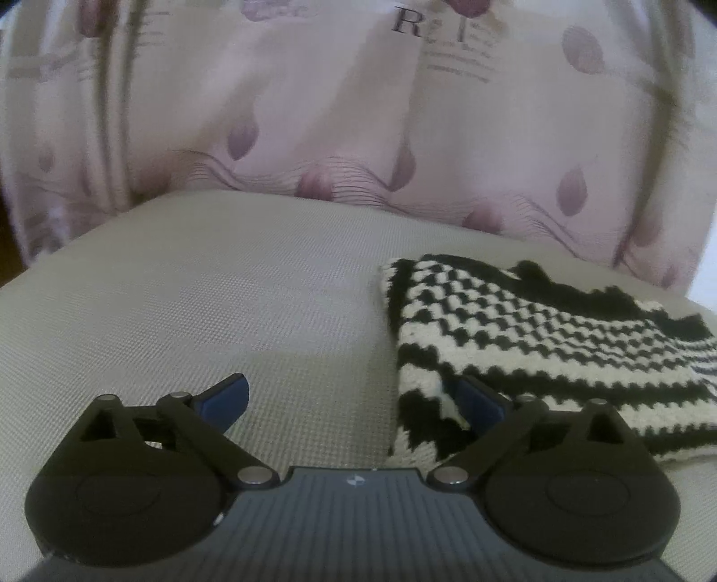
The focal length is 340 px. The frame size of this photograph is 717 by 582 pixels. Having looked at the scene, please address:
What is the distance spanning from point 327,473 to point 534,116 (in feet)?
1.59

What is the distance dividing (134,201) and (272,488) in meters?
0.56

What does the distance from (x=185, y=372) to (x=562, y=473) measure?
0.581 ft

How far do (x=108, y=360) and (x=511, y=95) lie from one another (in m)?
0.50

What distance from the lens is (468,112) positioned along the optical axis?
35.9 centimetres

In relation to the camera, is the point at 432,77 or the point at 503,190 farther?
the point at 503,190

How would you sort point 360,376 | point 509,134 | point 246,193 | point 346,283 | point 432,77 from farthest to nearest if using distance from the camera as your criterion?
point 246,193 → point 509,134 → point 432,77 → point 346,283 → point 360,376

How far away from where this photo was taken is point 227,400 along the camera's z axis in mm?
113

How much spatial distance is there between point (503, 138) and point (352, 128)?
0.21 meters

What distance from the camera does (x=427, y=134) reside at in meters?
0.39

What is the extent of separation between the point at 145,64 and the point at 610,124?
0.68 meters

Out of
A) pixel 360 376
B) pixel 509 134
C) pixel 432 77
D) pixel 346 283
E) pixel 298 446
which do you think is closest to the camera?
pixel 298 446

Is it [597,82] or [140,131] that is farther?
[140,131]

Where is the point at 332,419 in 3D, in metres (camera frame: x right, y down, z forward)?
(-0.011, 0.059, 0.158)

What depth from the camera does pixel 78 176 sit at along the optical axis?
452 mm

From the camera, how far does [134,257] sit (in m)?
0.27

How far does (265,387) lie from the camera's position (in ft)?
0.55

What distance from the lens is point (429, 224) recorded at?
0.44 metres

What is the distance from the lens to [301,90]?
1.305 feet

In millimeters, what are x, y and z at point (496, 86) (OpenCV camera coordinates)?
(181, -272, 335)

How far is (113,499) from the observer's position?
42mm

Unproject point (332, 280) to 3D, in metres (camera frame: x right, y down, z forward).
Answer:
(-0.018, -0.016, 0.277)
